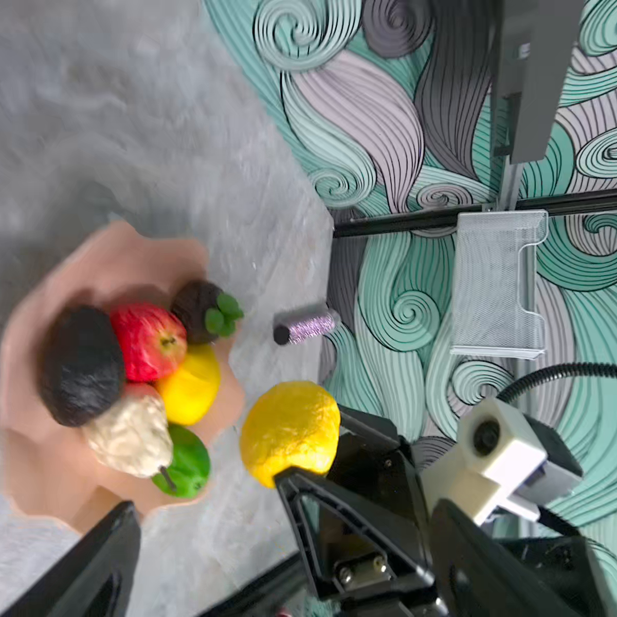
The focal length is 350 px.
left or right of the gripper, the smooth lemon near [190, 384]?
Left!

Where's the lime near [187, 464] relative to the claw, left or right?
I'd say left.

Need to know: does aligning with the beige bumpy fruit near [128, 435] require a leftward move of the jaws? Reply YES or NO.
YES.

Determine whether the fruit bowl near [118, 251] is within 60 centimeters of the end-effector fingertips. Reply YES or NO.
YES.

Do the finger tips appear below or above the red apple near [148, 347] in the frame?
In the frame, the finger tips are below the red apple near [148, 347].

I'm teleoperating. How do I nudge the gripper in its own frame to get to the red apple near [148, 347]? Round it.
In the end effector's own frame, reaching the red apple near [148, 347] takes a move of 11 centimeters left, 6 centimeters down and 18 centimeters forward.

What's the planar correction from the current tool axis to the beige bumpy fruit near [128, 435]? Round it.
The gripper should go 12 centimeters left and 11 centimeters down.

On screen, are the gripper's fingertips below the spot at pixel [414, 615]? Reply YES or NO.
NO.

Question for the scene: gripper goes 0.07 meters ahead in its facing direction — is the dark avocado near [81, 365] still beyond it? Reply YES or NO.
YES.

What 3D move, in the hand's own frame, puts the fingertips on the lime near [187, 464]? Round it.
The hand-frame displacement from the fingertips to the lime near [187, 464] is 8 centimeters left, 16 centimeters down and 16 centimeters forward.

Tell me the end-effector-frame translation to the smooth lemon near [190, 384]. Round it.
Measured from the fingertips in the tool frame, the smooth lemon near [190, 384] lies 9 centimeters left, 12 centimeters down and 21 centimeters forward.

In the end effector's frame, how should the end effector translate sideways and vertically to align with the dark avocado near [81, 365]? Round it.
In the end effector's frame, pointing the fingers straight at the dark avocado near [81, 365] calls for a shift of 14 centimeters left and 5 centimeters down.

